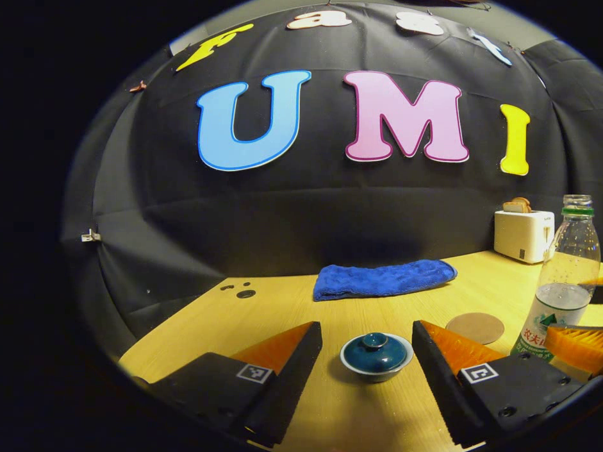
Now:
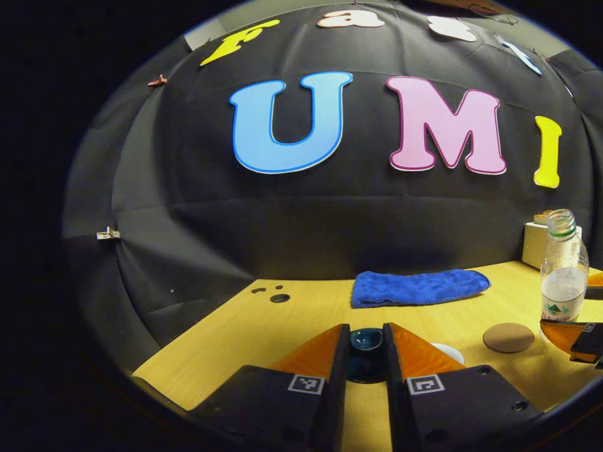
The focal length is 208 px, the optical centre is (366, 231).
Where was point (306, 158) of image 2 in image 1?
[264, 154]
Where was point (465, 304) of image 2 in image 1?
[429, 295]
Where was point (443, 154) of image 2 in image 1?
[400, 144]
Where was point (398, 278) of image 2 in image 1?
[362, 271]
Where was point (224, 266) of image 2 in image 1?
[195, 265]
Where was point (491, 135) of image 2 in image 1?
[451, 124]
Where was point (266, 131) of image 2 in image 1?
[228, 131]
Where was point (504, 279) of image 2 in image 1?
[474, 268]
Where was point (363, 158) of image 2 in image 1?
[319, 151]
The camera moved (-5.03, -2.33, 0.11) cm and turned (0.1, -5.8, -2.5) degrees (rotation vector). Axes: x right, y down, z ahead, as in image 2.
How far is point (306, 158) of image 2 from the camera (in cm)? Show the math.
In image 1: (264, 154)
Lens distortion: too large to triangulate
Estimated depth ≈ 44.6 cm
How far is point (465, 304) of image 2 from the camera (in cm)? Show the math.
In image 1: (429, 295)
Lens distortion: too large to triangulate
Estimated depth ≈ 40.8 cm
